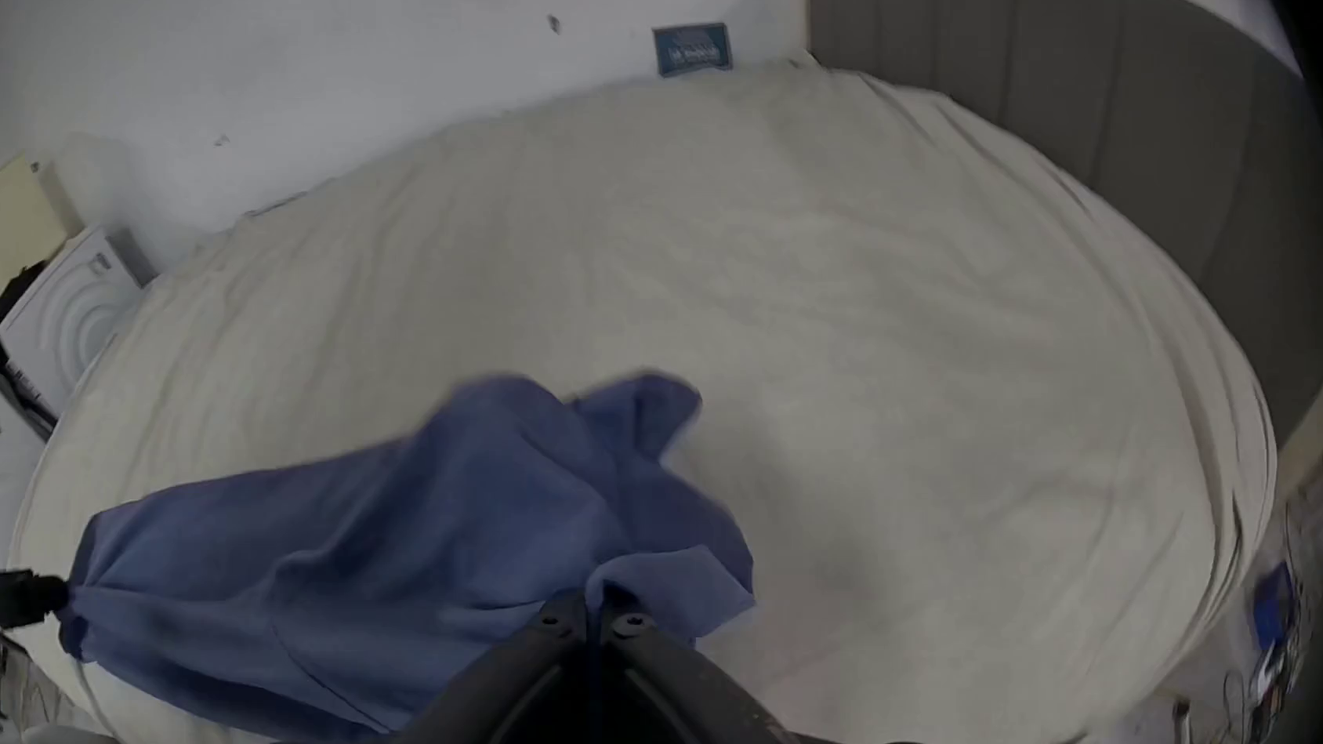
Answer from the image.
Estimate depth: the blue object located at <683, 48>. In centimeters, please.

83.2 centimeters

